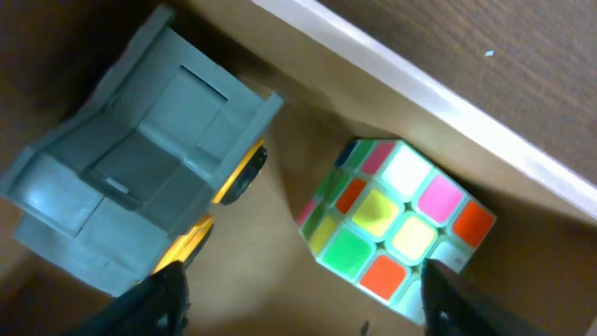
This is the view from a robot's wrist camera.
According to the wrist camera, the colour cube near (x=390, y=216) sits relative to the claw's center line at 4 mm up.
The lateral offset of the colour cube near (x=390, y=216) from the gripper fingertips is 37 mm to the right.
From where the picture was taken, the colour cube near (x=390, y=216) is about 118 mm away.
